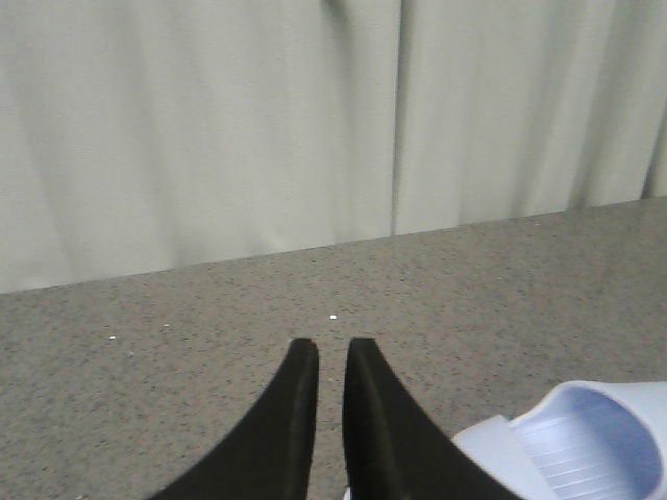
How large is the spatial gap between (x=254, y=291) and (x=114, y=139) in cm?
19.7

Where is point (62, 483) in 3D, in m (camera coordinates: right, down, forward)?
(-0.184, 0.172, 0.351)

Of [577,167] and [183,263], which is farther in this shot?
[577,167]

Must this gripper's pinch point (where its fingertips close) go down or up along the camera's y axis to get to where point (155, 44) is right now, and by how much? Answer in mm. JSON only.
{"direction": "up", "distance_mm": 194}

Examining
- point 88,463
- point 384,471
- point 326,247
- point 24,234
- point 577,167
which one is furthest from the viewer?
point 577,167

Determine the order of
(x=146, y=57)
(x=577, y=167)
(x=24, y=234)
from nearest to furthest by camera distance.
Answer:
(x=146, y=57) → (x=24, y=234) → (x=577, y=167)

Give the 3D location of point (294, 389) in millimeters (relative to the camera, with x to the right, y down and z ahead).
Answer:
(-7, 27, 88)

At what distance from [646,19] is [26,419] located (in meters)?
0.735

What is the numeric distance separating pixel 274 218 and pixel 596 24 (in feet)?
1.366

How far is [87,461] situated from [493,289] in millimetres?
404

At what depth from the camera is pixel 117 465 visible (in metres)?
0.365

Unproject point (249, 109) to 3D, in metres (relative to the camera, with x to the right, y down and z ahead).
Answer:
(-0.082, -0.116, 0.501)

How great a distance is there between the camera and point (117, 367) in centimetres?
43.9

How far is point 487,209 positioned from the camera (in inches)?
26.42

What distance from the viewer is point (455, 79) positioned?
0.551 meters

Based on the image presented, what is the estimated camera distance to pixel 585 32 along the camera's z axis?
0.575m

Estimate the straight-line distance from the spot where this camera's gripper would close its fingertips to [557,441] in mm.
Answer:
305

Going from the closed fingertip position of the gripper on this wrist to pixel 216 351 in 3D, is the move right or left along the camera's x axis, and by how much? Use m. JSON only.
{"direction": "left", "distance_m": 0.104}

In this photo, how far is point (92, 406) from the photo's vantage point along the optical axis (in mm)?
405

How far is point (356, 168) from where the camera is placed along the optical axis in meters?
0.568

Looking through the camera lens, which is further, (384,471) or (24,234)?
(24,234)

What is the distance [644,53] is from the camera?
2.008 feet

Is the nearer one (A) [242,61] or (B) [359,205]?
(A) [242,61]

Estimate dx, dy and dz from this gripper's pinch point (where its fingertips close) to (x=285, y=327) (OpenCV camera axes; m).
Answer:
(-0.046, 0.060, 0.370)

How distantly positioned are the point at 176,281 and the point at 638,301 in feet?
1.590

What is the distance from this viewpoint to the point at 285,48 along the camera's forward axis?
0.481 m

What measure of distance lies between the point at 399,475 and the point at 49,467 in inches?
15.14
